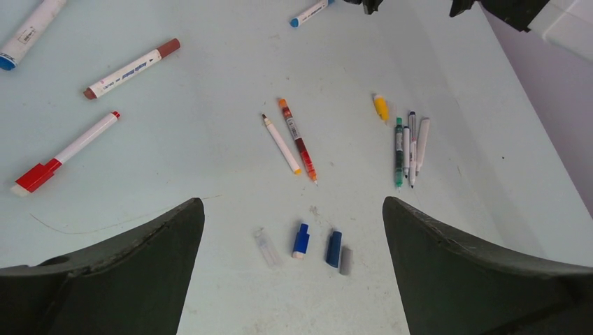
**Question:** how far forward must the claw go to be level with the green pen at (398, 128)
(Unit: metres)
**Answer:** 0.260 m ahead.

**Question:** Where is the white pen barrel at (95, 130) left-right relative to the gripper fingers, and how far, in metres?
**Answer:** Maybe 0.199 m to the left.

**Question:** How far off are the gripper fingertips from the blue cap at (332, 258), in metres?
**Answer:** Looks like 0.222 m.

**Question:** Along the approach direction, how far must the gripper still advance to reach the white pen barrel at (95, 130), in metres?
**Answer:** Estimated 0.137 m.

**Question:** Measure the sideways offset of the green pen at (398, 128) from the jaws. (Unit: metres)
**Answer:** From here, 0.157 m to the right.

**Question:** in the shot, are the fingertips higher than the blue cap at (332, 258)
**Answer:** Yes.

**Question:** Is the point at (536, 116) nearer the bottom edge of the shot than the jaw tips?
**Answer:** No.

